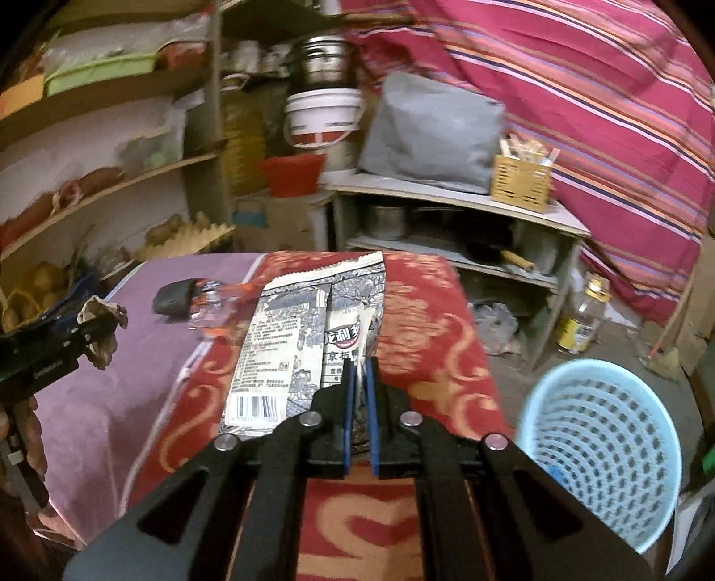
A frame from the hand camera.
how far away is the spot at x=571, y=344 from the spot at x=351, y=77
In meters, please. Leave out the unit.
1.326
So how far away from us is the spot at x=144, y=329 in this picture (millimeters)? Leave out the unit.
335
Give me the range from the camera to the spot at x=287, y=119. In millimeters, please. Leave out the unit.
928
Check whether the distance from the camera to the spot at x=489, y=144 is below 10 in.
no
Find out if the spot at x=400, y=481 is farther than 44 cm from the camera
no
